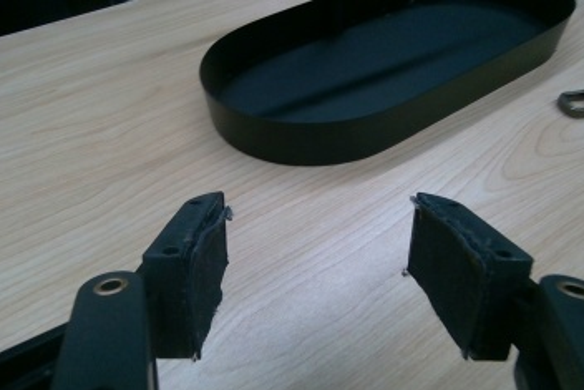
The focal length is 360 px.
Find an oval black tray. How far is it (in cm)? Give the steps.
Pixel: (337, 75)
Opposite edges: (203, 82), (508, 82)
Size in pixels = 508 - 203 = 305 px
Real size ≈ 20.8 cm
Depth = focal length × real size / size in pixels = 360 × 20.8 / 305 = 24.6 cm
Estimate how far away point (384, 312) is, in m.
0.15
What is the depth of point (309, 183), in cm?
20.1
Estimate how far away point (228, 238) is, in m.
0.18
